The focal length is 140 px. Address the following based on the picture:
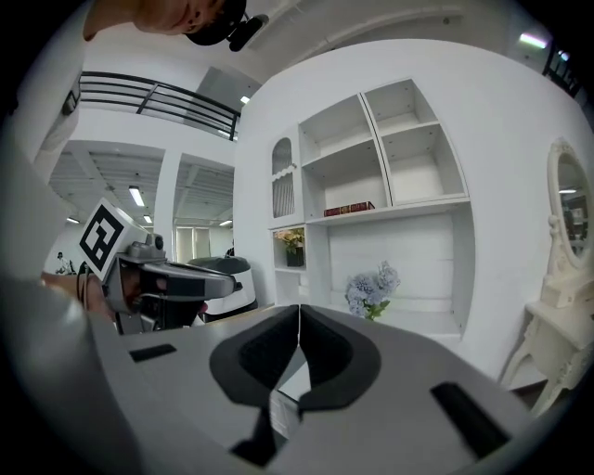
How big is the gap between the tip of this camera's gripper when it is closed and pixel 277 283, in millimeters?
816

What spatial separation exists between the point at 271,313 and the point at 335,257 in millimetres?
820

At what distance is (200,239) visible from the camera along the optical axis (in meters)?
5.43

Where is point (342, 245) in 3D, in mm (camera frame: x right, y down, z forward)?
(269, 45, 837)

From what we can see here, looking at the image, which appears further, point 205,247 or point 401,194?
point 205,247

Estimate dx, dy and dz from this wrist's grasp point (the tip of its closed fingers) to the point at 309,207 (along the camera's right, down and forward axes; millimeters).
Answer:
(64, -220, 643)

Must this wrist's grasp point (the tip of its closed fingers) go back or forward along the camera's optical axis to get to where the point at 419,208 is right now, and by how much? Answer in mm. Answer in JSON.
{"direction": "forward", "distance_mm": 315}

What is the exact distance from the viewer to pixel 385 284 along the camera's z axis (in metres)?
0.33

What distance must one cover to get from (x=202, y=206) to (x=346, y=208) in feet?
15.73

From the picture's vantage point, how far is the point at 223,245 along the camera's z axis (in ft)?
19.56

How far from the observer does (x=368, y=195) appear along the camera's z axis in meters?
0.73

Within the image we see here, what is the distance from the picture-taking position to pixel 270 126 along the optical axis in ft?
4.31

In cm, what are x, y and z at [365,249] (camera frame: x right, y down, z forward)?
(37.5, 6.2, 75.1)

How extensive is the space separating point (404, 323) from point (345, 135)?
1.13 meters

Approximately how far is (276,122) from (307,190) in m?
1.14

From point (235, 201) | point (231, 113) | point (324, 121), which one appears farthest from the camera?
point (231, 113)

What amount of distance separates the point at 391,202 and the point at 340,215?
213mm

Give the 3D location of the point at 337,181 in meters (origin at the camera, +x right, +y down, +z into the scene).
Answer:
(0.245, -0.364, 0.846)

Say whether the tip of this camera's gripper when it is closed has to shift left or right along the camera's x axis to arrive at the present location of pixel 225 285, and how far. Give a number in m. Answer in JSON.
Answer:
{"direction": "left", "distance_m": 0.078}

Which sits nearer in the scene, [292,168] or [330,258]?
[292,168]

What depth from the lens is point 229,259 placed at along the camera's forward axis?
107.3cm

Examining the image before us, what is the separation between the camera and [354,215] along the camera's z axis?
0.55 metres

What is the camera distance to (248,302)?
1118mm

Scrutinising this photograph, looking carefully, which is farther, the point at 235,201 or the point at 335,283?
the point at 235,201

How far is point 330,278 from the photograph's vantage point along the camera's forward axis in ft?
2.88

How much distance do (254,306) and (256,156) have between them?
161.8 centimetres

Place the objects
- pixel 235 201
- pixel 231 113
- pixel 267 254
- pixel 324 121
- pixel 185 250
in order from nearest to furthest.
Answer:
pixel 324 121 < pixel 267 254 < pixel 235 201 < pixel 231 113 < pixel 185 250
